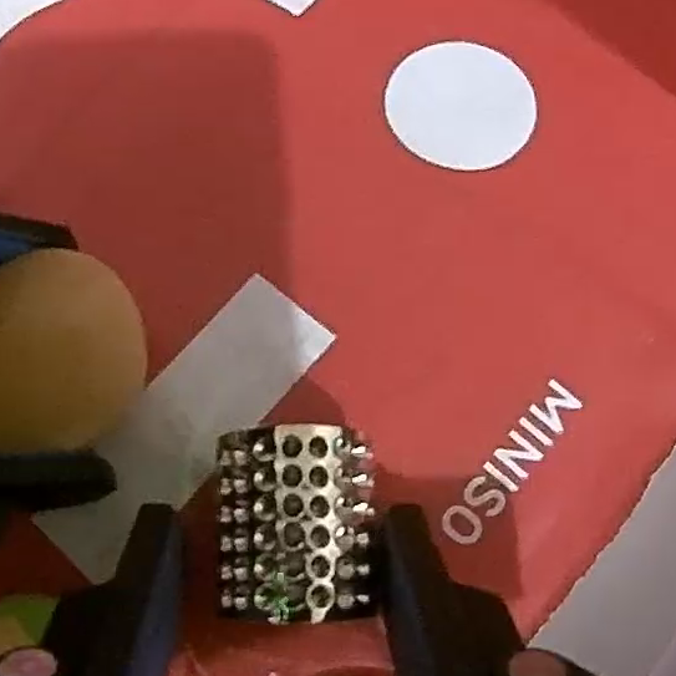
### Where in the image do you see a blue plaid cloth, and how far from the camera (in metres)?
Not visible

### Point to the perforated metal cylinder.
(295, 523)

